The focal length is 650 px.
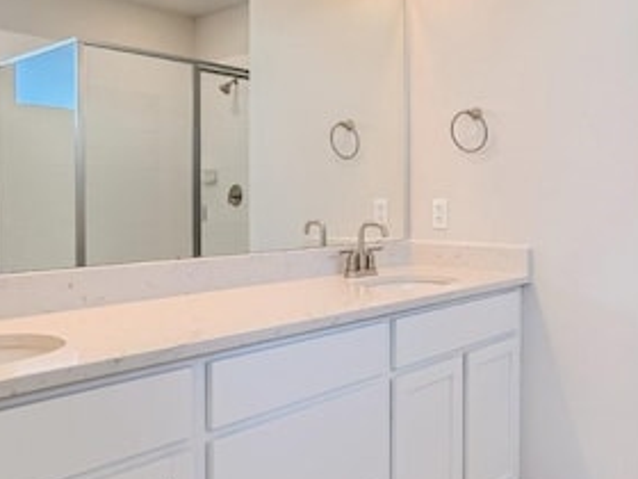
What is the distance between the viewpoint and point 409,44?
8.53 ft

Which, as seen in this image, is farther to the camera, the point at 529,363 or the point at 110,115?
the point at 529,363

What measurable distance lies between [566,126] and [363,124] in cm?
79

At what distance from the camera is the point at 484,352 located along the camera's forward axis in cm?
209

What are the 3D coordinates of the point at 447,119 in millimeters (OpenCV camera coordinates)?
(517, -474, 2481)

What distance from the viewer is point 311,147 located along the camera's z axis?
239 centimetres

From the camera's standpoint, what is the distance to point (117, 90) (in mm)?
1935

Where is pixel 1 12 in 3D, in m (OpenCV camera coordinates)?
(-0.75, -0.56, 1.71)

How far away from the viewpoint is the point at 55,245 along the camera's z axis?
178 cm

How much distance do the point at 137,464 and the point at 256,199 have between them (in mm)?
1084

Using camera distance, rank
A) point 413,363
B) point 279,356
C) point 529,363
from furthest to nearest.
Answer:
point 529,363 → point 413,363 → point 279,356

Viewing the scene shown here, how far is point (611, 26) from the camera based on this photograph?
198 centimetres

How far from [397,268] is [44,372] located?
5.21ft

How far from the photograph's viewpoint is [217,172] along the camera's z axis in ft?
6.97

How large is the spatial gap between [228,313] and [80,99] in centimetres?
73

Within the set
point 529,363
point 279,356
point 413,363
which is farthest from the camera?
point 529,363

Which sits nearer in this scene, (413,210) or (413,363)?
(413,363)

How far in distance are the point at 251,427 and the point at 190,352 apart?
9.6 inches

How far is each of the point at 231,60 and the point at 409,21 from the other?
855 millimetres

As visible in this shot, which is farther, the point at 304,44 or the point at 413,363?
the point at 304,44

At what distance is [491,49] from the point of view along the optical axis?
232 cm

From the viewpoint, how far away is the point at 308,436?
62.1 inches

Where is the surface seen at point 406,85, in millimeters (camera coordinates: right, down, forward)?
(372, -635, 2608)
